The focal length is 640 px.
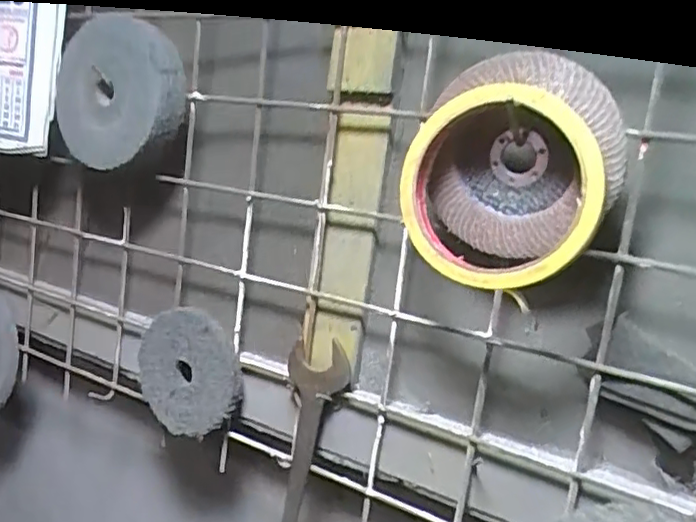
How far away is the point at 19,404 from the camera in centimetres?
59.1

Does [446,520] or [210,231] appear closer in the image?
[446,520]

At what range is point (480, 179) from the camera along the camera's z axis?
1.070 ft

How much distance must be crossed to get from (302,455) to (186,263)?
15.0cm

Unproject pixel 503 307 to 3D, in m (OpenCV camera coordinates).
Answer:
(0.081, 0.024, 0.338)

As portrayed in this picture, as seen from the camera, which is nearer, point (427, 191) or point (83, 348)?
point (427, 191)

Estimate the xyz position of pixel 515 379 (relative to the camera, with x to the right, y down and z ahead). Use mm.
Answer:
(89, 63, 346)

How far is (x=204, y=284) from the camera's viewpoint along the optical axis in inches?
17.35

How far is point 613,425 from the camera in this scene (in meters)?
0.324

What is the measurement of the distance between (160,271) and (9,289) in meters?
0.167

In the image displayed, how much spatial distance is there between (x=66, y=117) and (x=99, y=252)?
0.341ft

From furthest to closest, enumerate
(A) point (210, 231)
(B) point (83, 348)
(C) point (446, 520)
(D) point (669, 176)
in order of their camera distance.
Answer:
1. (B) point (83, 348)
2. (A) point (210, 231)
3. (C) point (446, 520)
4. (D) point (669, 176)

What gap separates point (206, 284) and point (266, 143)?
0.107 meters

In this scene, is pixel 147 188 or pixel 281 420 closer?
pixel 281 420

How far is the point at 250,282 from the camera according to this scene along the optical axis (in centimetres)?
40.3

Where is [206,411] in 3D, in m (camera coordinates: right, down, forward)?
(-0.092, 0.098, 0.410)

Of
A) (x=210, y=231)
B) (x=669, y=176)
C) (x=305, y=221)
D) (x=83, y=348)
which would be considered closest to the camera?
(x=669, y=176)

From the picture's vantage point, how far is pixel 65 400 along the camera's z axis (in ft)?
1.862

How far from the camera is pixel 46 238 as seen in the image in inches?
20.12

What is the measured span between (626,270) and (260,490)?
0.306m

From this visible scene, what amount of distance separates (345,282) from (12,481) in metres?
0.445

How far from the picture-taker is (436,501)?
362 millimetres

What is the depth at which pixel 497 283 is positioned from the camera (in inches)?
11.35
